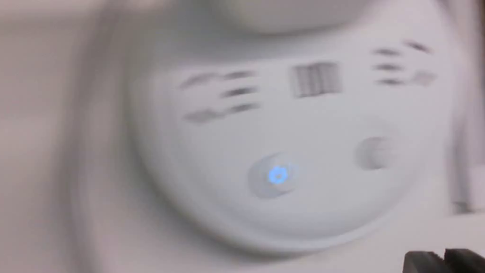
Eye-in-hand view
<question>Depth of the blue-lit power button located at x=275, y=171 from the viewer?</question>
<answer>17.4 cm</answer>
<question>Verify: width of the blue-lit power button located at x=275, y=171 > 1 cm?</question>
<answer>Yes</answer>
